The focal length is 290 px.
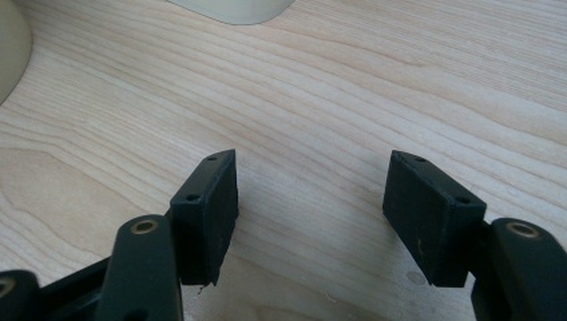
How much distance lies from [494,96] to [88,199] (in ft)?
0.589

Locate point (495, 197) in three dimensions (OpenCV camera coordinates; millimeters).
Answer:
(81, 14, 110)

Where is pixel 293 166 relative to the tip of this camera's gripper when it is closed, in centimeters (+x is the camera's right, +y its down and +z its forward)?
(-0.5, -0.4, 0.5)

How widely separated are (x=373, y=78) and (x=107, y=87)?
128mm

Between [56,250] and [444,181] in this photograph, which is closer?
[444,181]

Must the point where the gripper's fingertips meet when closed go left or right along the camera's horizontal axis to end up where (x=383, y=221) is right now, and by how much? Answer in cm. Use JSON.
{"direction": "right", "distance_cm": 2.8}

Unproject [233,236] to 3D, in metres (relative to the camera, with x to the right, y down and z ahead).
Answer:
(-0.018, 0.027, 0.104)

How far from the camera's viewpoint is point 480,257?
62 millimetres

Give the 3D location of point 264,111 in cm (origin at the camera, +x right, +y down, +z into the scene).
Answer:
(-0.8, -2.2, 13.0)

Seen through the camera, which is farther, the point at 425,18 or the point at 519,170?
the point at 425,18

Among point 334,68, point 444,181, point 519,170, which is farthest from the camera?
point 334,68

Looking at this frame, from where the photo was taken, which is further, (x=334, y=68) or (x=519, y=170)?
(x=334, y=68)

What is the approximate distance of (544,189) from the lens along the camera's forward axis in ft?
0.366

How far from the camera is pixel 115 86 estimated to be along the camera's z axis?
139mm

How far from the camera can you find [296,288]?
3.76 inches

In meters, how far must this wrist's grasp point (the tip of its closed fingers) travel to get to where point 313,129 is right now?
0.024

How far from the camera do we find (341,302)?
0.093 meters

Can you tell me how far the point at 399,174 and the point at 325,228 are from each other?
0.113 ft

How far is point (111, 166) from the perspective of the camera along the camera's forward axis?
119mm

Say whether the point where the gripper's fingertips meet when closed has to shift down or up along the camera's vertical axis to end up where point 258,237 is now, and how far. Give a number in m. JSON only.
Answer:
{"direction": "down", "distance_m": 0.021}

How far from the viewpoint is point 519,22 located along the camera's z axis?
157 mm

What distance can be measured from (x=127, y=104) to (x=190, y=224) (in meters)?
0.093

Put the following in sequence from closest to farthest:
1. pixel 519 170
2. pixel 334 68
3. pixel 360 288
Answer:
pixel 360 288 → pixel 519 170 → pixel 334 68

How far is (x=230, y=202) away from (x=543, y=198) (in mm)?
117

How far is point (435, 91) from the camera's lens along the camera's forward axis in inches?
5.31

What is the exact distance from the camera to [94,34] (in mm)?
157

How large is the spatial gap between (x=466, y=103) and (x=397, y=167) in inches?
2.90
